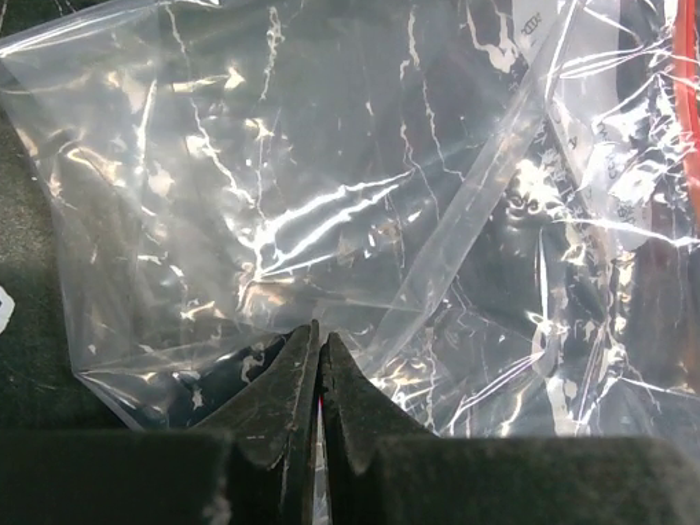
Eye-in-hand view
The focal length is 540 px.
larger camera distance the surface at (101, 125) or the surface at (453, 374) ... The surface at (453, 374).
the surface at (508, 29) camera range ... 201 millimetres.
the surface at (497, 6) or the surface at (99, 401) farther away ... The surface at (497, 6).
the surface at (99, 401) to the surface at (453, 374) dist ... 109 millimetres.
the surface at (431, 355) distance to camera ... 176 millimetres.
